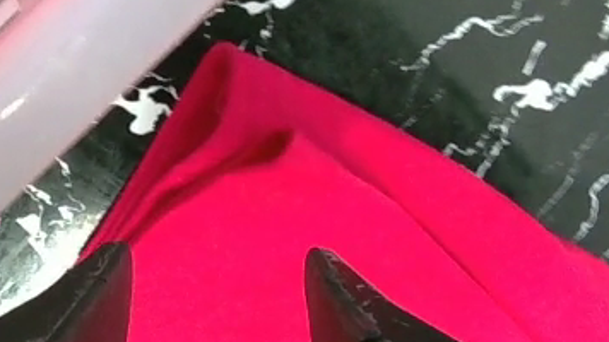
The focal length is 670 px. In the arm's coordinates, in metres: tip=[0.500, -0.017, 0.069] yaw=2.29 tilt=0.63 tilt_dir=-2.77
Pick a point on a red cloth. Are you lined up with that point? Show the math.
Red cloth: pixel (264, 168)
Spot straight below the gripper: (180, 204)
Gap right in the image ≈ 0.024 m
Gap up in the image ≈ 0.011 m
Image right, in the arm's axes = (cos(yaw), sin(yaw)) = (cos(2.29), sin(2.29)) = (-0.659, 0.752)
Image up, in the arm's axes = (-sin(yaw), cos(yaw)) = (-0.752, -0.659)
Move = gap right × image right + gap up × image up = 0.024 × (-0.659, 0.752) + 0.011 × (-0.752, -0.659) = (-0.024, 0.011) m
New position = tip + move = (0.500, -0.017) + (-0.024, 0.011) = (0.476, -0.006) m
Distance to move = √((-0.024)² + 0.011²) = 0.026 m
Lined up (within 0.02 m)? 0.026 ≥ 0.02, so no
